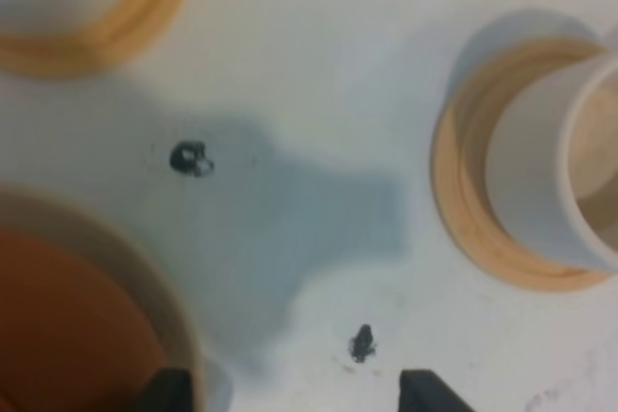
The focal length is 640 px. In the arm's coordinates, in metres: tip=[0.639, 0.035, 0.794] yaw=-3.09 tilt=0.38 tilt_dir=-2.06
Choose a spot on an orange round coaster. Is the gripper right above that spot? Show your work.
Orange round coaster: pixel (470, 117)
Going straight down, the gripper lands at: (255, 326)
Gap right in the image ≈ 0.061 m
Gap up in the image ≈ 0.057 m
Image right, in the arm's axes = (cos(yaw), sin(yaw)) = (cos(-3.09), sin(-3.09)) = (-0.999, -0.052)
Image up, in the arm's axes = (-sin(yaw), cos(yaw)) = (0.052, -0.999)
Move = gap right · image right + gap up · image up = 0.061 · (-0.999, -0.052) + 0.057 · (0.052, -0.999) = (-0.058, -0.060) m
New position = tip + move = (0.639, 0.035) + (-0.058, -0.060) = (0.581, -0.025) m
Length of the move = √((-0.058)² + (-0.060)²) = 0.083 m
Lined up (within 0.02 m)? 0.083 ≥ 0.02, so no
